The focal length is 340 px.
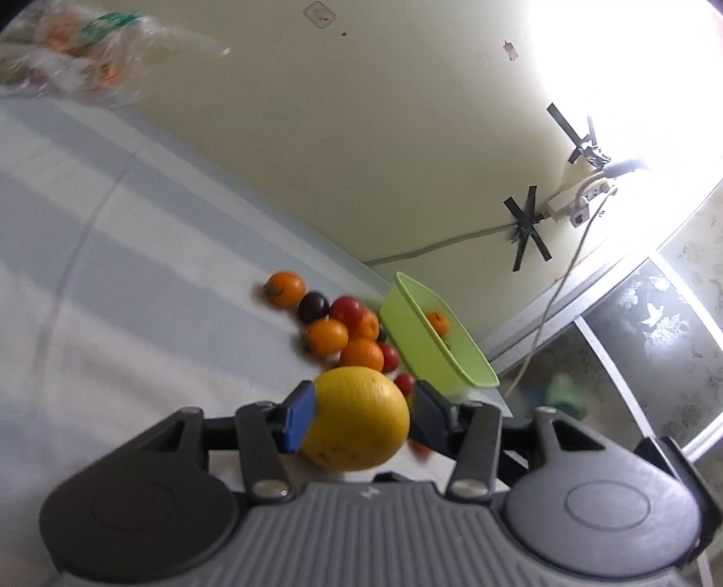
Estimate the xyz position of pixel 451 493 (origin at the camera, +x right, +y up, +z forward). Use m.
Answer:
(0.016, -0.037, 0.058)

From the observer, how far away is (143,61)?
0.721 feet

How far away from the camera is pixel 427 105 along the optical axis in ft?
1.24

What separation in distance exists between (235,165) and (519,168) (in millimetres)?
433

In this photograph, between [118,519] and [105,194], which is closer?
[118,519]

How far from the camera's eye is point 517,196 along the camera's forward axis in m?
0.52

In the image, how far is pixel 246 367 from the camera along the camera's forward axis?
0.19 metres

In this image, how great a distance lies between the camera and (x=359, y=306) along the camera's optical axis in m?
0.28

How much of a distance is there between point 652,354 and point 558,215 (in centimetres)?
40.4

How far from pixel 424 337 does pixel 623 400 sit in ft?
1.91

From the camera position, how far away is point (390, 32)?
29.4 cm

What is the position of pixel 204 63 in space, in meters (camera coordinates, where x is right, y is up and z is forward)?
(-0.179, 0.266, 0.262)

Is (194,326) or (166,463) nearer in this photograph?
(166,463)

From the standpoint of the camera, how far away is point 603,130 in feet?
1.49

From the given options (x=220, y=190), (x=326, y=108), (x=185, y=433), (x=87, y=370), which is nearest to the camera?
(x=185, y=433)

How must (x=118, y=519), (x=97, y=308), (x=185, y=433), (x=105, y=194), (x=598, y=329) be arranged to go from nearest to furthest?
(x=118, y=519)
(x=185, y=433)
(x=97, y=308)
(x=105, y=194)
(x=598, y=329)

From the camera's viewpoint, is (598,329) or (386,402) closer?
(386,402)

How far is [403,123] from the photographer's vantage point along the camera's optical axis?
0.39m

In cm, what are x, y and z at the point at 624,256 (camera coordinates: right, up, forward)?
(64.6, 12.9, 66.6)

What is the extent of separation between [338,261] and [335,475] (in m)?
0.31

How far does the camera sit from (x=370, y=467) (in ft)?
0.52

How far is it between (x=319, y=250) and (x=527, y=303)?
1.916 feet

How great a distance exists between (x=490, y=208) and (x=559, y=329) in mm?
406
